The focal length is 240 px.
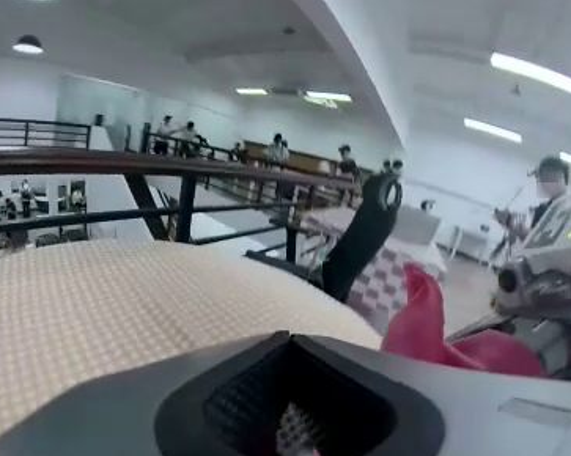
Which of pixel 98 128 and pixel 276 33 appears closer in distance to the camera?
pixel 276 33

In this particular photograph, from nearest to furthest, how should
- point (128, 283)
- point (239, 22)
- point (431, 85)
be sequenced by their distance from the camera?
point (128, 283), point (239, 22), point (431, 85)

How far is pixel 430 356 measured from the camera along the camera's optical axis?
11.1 centimetres

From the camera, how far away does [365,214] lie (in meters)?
1.16

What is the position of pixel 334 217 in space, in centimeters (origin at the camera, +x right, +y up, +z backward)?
(42.0, 8.8, -201.1)

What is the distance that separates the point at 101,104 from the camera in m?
5.29

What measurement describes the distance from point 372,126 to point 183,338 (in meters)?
7.43

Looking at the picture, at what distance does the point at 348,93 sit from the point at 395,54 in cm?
288.2

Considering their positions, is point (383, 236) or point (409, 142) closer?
point (383, 236)

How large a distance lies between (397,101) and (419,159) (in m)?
2.74

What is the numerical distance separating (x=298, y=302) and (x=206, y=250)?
37.1 centimetres

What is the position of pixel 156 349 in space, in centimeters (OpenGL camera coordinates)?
(-23.9, -22.8, -38.5)

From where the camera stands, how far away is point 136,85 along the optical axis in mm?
5523

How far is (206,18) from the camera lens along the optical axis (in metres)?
3.89

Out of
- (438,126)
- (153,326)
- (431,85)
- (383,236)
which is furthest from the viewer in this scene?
(438,126)

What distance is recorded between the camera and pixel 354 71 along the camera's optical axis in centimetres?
242.5

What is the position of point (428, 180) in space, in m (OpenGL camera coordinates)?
(4.126, 1.369, -6.140)

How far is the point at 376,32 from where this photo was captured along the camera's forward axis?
93.41 inches

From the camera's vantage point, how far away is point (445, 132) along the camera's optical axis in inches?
227.00

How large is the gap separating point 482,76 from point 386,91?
256.0 centimetres

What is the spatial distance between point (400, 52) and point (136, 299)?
5.16m

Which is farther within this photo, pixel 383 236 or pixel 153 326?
pixel 383 236

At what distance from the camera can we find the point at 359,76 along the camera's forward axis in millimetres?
2523
